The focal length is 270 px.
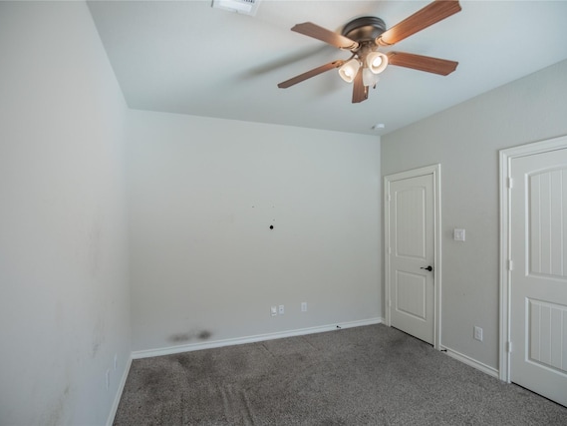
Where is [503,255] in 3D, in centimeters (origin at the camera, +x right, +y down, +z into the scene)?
(202, 39, 256)

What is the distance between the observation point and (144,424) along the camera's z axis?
195 cm

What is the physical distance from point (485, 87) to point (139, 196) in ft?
11.8

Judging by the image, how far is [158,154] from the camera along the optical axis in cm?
299

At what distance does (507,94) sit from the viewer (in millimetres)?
2536

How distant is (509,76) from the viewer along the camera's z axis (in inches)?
94.7

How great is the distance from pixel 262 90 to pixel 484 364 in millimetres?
3384

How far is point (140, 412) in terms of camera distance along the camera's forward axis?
2.06 metres

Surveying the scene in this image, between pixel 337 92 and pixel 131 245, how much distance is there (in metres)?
2.63

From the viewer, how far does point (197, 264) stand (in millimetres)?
3115

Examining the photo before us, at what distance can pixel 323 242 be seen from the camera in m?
3.73

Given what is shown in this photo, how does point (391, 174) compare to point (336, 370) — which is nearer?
point (336, 370)

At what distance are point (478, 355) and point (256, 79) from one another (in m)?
3.37

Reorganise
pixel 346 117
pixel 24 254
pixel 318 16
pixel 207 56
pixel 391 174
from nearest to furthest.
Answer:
pixel 24 254, pixel 318 16, pixel 207 56, pixel 346 117, pixel 391 174

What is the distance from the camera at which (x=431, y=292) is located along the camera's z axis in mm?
3249

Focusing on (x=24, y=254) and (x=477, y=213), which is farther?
(x=477, y=213)

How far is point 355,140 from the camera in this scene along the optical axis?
154 inches

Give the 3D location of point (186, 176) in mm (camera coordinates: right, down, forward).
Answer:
(-1115, -425, 3096)

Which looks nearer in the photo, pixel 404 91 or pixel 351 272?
pixel 404 91

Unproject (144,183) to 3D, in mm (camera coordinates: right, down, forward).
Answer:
(-1518, -328, 2932)

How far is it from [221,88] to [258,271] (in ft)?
6.88

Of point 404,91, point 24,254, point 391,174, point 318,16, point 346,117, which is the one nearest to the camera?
point 24,254

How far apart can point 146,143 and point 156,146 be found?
0.34 feet
